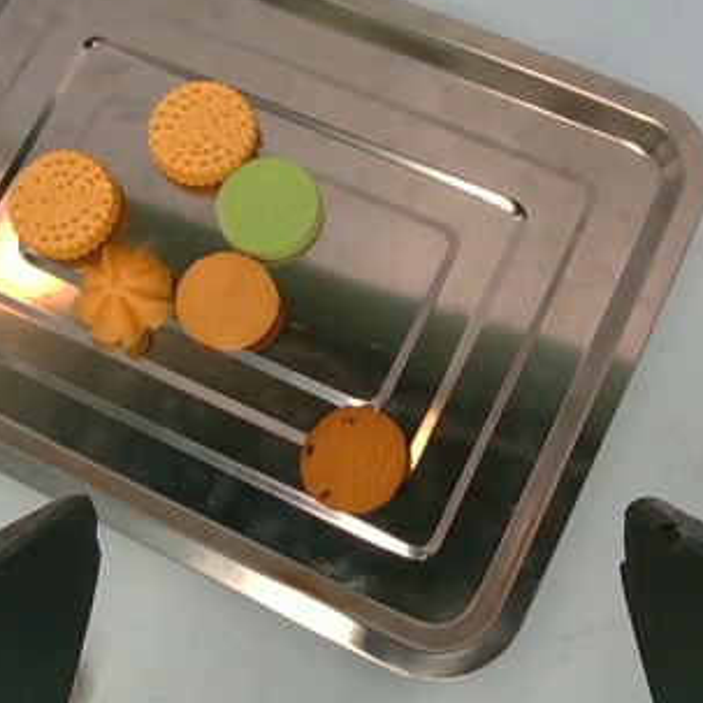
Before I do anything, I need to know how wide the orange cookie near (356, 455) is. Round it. 4 cm
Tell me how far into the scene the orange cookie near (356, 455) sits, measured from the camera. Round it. 36 cm
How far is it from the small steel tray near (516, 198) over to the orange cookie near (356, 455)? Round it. 13 cm
